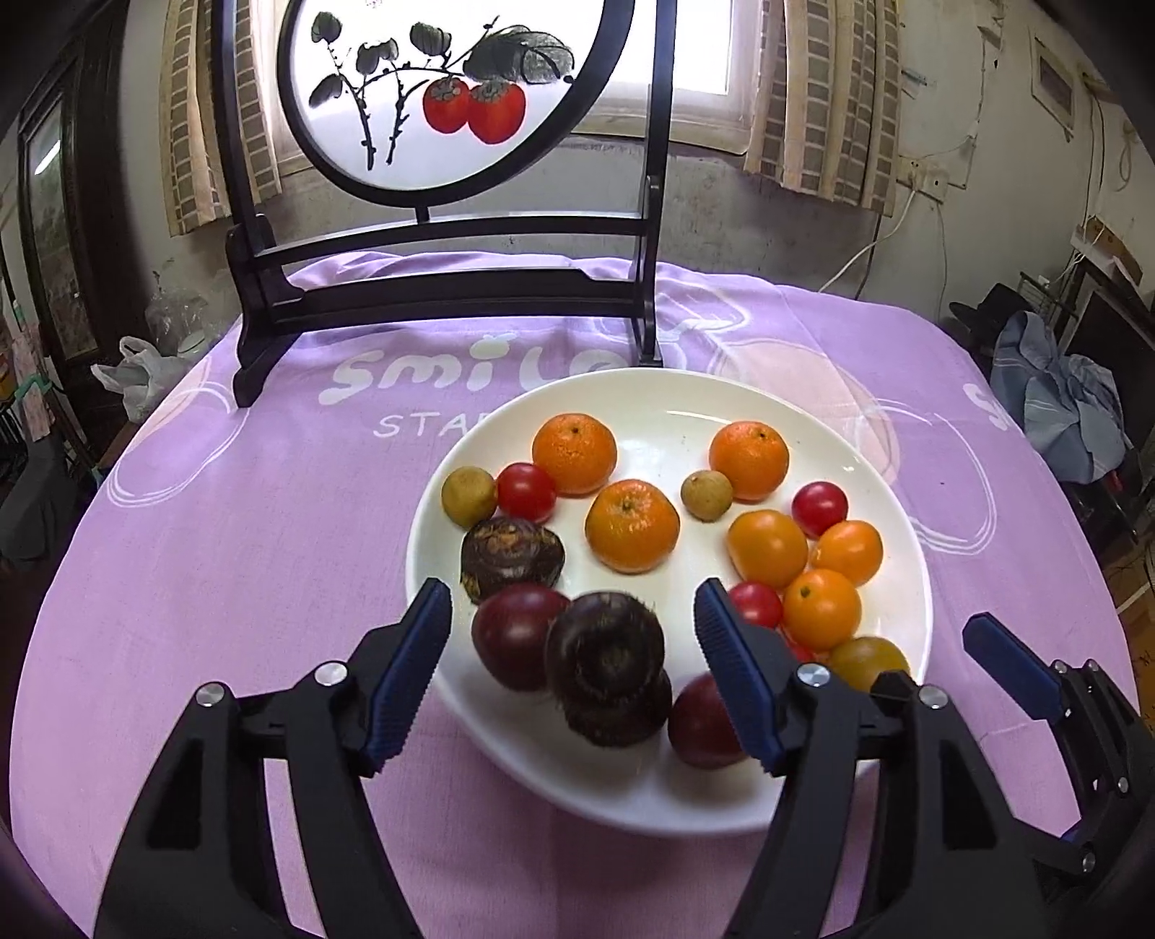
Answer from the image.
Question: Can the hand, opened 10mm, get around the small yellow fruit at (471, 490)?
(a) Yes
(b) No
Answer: b

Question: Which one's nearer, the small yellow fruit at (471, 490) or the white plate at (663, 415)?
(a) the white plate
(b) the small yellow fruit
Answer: b

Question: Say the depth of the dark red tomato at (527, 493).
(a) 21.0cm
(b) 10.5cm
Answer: a

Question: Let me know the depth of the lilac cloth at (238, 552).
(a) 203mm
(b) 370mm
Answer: a

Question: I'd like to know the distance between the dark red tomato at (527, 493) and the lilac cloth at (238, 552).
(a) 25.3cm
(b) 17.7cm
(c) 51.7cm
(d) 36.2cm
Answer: b

